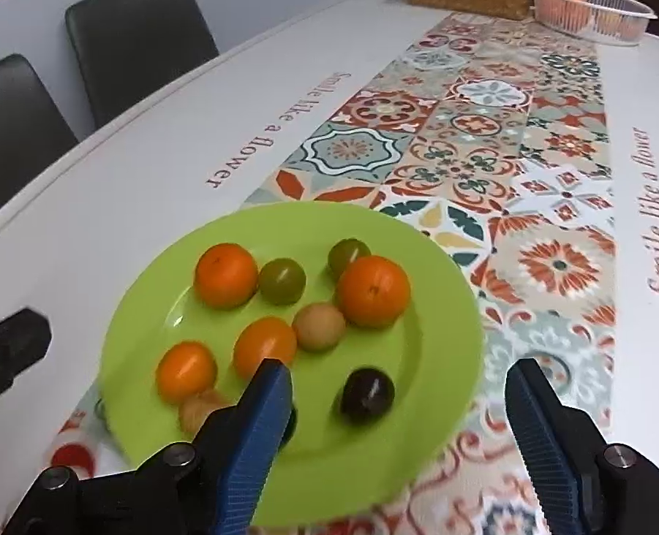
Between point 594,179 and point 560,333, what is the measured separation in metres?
0.188

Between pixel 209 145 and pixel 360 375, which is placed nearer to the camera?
pixel 360 375

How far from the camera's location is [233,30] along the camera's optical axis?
1291 mm

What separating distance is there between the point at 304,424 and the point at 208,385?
54 mm

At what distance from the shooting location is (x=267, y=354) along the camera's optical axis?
0.226 metres

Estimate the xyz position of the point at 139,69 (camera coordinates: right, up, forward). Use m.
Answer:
(-0.467, 0.456, 0.931)

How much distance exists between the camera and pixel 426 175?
370mm

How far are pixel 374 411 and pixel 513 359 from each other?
0.295 ft

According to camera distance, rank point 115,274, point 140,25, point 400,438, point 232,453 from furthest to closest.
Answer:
point 140,25
point 115,274
point 400,438
point 232,453

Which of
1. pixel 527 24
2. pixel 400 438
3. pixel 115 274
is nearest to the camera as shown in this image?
pixel 400 438

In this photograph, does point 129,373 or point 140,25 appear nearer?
point 129,373

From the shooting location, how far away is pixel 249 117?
0.485m

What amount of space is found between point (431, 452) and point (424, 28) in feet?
2.395

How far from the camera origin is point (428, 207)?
0.340 m

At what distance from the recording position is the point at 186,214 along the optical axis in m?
0.365

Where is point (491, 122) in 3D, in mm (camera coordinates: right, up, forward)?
(166, 152, 431)

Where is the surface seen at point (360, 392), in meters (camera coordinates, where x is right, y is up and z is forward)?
(0.013, -0.058, 0.206)

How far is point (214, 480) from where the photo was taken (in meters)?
0.076

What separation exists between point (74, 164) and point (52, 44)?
1.932ft

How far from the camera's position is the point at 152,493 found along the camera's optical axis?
2.72 inches

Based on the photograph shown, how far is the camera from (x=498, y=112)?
447 mm

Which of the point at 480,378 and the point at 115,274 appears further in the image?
the point at 115,274

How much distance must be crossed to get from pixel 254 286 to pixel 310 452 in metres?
0.107
